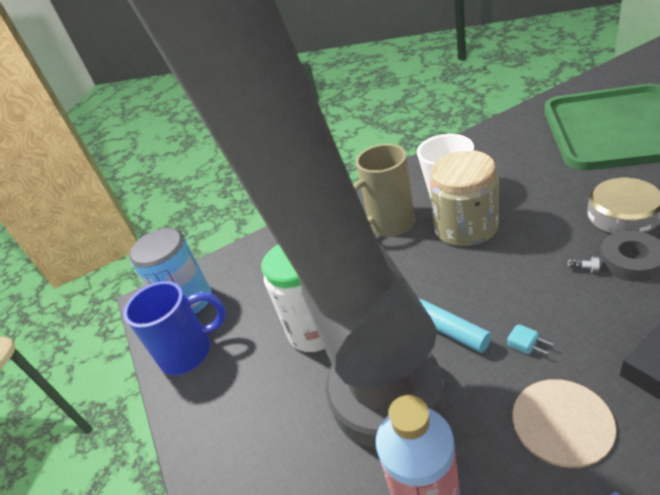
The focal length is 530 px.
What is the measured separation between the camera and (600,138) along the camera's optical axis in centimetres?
82.4

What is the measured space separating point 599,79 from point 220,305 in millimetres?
799

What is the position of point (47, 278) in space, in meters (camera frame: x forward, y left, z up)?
(2.320, 1.245, -0.139)

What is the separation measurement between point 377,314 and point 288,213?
11.5cm

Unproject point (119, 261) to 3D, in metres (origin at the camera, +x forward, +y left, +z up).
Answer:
(2.415, 0.970, -0.064)

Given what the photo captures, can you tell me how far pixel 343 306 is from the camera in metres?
0.417

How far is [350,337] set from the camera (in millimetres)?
413

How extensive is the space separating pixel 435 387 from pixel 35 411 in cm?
180.2

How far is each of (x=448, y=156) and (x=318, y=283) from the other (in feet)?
1.219

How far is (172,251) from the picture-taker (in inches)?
26.05

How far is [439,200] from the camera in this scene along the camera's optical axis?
0.677m

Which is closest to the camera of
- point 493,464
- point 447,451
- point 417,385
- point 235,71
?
point 235,71

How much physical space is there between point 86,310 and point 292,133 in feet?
7.093

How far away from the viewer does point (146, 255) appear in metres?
0.666

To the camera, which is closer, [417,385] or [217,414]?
[417,385]

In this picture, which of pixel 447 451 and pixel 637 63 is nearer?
pixel 447 451

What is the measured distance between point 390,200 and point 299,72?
0.423 meters

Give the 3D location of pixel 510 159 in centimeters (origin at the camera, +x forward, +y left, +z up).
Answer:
(83.9, -28.9, 14.1)

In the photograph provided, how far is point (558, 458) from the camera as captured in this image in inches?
18.83

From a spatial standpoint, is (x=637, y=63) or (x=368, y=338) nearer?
(x=368, y=338)

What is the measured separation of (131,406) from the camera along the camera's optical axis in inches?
69.87

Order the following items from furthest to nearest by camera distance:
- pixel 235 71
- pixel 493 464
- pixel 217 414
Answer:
pixel 217 414, pixel 493 464, pixel 235 71

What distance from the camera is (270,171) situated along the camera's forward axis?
0.326 metres
